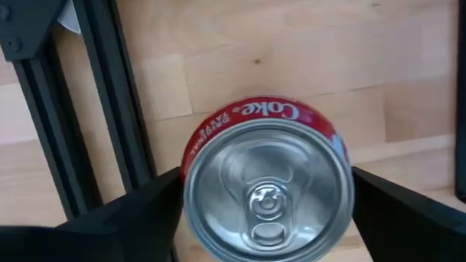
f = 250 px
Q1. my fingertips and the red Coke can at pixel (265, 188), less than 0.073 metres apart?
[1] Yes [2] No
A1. [1] Yes

